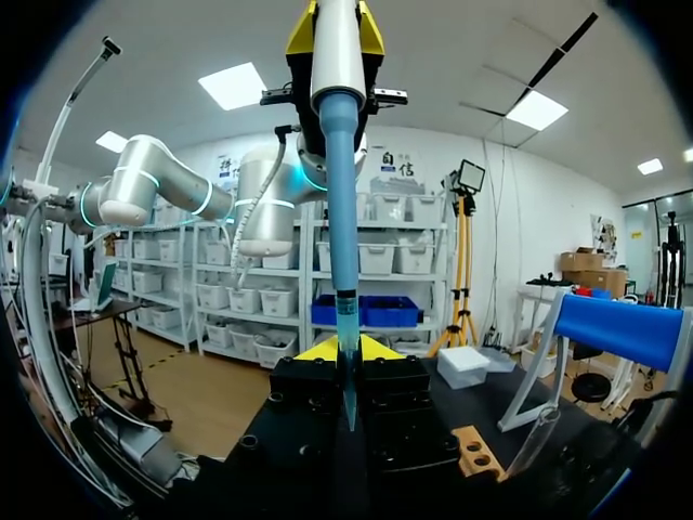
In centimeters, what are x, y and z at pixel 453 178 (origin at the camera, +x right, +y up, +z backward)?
(85.2, 62.8, -170.7)

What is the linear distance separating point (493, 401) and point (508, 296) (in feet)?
8.217

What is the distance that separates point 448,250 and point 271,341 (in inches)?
68.76

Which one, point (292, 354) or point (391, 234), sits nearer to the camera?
point (292, 354)

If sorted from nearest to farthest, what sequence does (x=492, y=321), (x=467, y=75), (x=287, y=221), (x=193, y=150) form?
(x=287, y=221) < (x=467, y=75) < (x=492, y=321) < (x=193, y=150)

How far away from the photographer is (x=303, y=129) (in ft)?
0.721

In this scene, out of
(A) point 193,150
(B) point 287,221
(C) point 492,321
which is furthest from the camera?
(A) point 193,150

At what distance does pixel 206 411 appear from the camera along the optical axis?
1040 millimetres

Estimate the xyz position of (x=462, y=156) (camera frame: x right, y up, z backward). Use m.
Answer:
(1.342, 1.162, -2.338)

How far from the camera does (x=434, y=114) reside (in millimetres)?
2033

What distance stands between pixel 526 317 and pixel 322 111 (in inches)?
128.80

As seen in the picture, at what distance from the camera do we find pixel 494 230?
90.35 inches

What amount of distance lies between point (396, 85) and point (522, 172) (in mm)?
2068

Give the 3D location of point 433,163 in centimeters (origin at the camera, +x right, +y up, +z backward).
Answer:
(94.0, 102.9, -234.8)

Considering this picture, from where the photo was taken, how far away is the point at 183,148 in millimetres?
2515

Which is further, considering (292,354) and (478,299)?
(478,299)

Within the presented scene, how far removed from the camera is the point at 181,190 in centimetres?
40.5

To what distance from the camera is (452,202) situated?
1824 mm

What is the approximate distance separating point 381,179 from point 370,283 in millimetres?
1111

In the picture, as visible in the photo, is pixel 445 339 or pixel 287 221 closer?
pixel 287 221

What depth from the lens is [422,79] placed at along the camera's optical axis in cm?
152.1

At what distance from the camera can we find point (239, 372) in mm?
1700

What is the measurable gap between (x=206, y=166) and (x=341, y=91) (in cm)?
327.4
